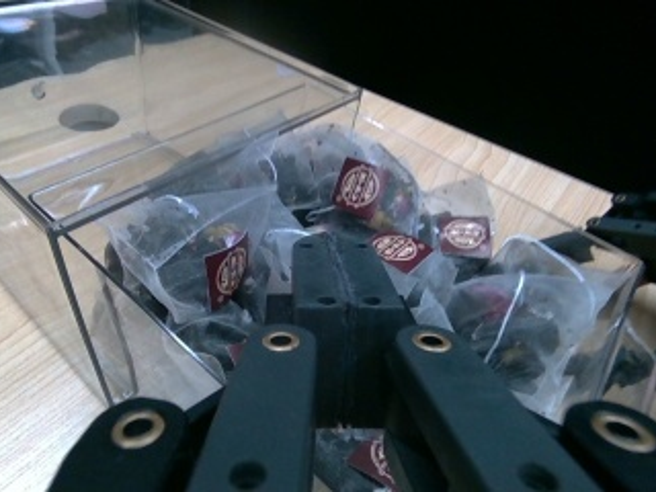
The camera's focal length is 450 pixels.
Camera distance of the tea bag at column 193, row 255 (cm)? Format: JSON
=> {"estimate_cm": 13.1}
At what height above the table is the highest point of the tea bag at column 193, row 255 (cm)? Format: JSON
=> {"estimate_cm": 11.2}
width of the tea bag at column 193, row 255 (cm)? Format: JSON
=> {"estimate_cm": 4.6}
